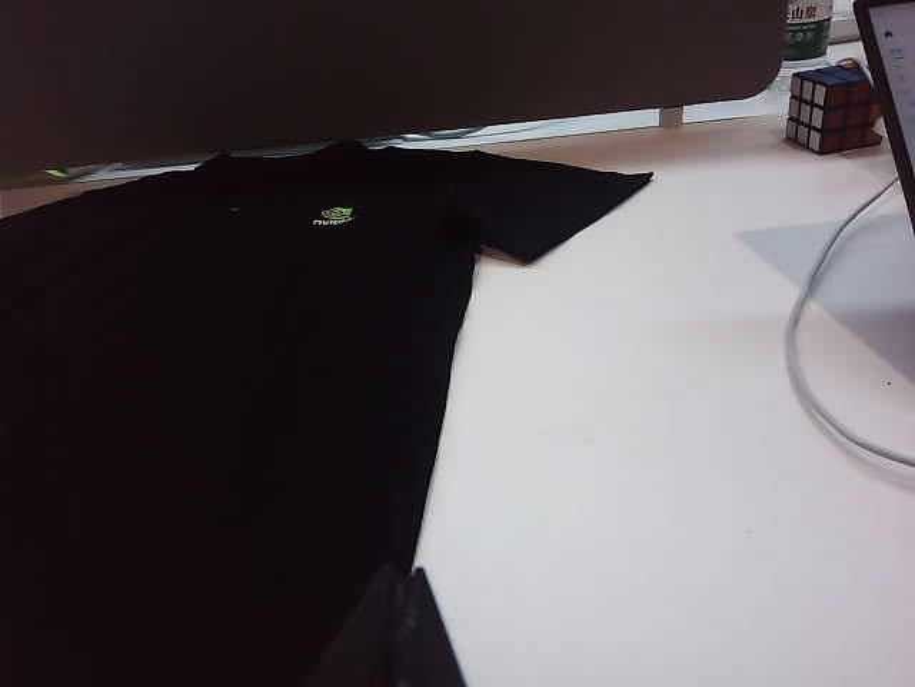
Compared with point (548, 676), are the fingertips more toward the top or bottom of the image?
Top.
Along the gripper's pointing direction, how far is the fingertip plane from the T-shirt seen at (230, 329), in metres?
Approximately 0.307 m.
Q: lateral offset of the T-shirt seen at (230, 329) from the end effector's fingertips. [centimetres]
15.3 cm to the left.
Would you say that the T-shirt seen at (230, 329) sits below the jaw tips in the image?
No.
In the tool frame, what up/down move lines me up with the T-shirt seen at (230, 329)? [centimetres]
13.7 cm down.
